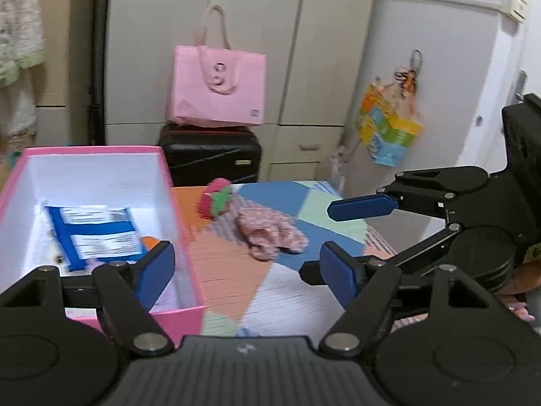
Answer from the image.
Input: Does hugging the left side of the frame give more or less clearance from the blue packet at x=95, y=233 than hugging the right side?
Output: less
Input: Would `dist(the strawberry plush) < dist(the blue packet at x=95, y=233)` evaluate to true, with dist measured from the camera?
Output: no
